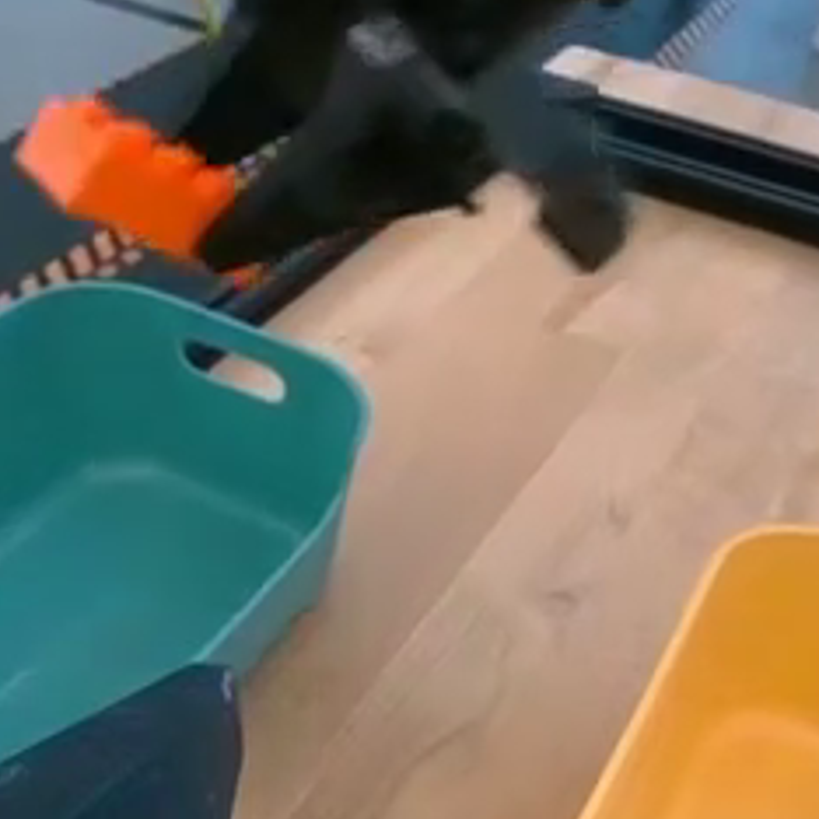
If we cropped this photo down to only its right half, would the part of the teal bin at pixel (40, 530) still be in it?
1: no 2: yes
1
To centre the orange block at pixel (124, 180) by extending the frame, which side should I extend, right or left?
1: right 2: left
2
